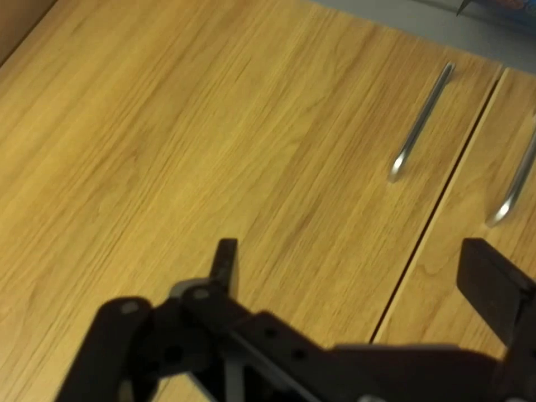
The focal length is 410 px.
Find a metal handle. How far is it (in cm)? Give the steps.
Position in the image: (406, 148)
Opposite edges: (390, 181), (451, 62)
Apparent size = sqrt((451 - 390)^2 + (181 - 62)^2) = 134 px
True size: about 10.8 cm
Distance from the camera = focal length * true size / apparent size = 410 * 10.8 / 134 = 33.0 cm
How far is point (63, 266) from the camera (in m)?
0.35
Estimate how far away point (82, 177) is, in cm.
37.5
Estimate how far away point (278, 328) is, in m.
0.09
